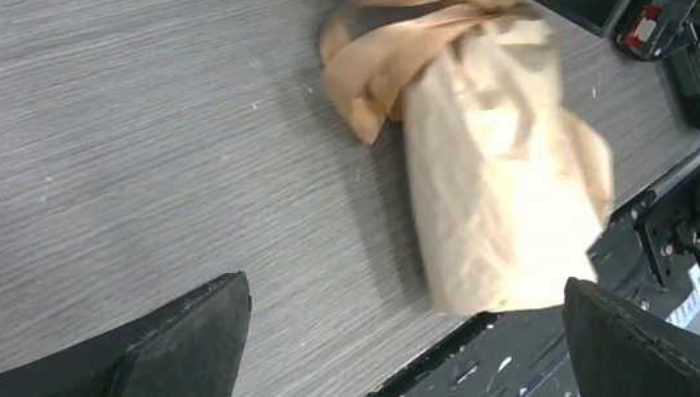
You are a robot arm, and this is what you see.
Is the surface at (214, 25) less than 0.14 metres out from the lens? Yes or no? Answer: no
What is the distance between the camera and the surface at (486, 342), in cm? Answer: 37.2
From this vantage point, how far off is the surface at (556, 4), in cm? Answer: 25.5
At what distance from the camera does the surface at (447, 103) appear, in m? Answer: 0.287
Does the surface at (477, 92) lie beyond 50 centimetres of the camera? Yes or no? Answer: no
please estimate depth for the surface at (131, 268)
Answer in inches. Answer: 10.8
